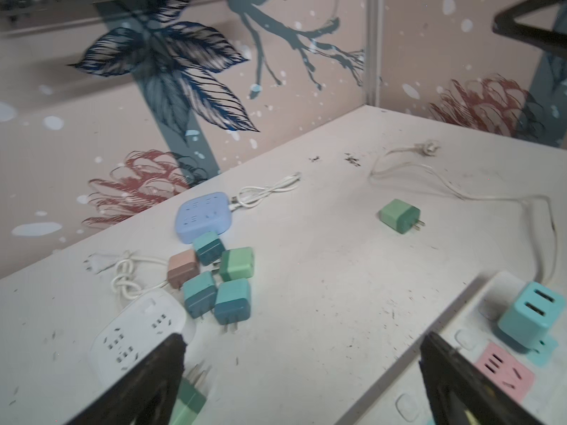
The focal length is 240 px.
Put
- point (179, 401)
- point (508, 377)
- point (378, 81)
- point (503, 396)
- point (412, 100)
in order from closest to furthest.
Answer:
point (503, 396)
point (508, 377)
point (179, 401)
point (412, 100)
point (378, 81)

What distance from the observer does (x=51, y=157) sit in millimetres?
475

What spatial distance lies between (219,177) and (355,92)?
21.20 inches

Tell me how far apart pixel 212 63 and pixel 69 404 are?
1.918 ft

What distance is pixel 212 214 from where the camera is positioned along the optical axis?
0.45 metres

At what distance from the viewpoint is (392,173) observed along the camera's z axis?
0.48 m

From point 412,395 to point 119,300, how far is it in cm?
40.6

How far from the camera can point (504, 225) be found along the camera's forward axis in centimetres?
33.2

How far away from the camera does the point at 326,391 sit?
24.1cm

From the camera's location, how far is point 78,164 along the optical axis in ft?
1.64

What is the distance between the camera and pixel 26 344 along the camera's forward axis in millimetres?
366

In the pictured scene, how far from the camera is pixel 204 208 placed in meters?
0.47

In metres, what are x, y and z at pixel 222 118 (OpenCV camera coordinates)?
(-0.152, -0.222, 0.608)

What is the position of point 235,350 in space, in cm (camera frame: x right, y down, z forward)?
(-5.6, 15.3, 29.2)

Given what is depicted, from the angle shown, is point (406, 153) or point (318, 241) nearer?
point (318, 241)

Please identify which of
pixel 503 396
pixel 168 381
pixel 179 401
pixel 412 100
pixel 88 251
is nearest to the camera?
pixel 503 396

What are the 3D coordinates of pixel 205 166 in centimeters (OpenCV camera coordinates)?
(-19.8, -11.2, 63.1)

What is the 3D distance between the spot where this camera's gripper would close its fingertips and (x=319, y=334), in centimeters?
21.0

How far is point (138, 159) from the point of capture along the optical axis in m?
0.55

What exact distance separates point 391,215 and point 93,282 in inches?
19.86

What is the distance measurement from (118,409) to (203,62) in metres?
0.61

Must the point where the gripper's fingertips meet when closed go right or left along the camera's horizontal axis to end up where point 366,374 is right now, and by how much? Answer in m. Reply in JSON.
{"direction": "right", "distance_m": 0.080}

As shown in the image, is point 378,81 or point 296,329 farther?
point 378,81

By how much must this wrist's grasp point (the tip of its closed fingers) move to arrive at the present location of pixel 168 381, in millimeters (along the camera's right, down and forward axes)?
(-47, 7, -6)

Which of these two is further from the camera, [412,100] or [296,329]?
[412,100]

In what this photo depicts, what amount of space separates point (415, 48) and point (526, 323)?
0.70m

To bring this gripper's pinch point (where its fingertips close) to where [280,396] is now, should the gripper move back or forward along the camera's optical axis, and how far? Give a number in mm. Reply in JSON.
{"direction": "forward", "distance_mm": 153}
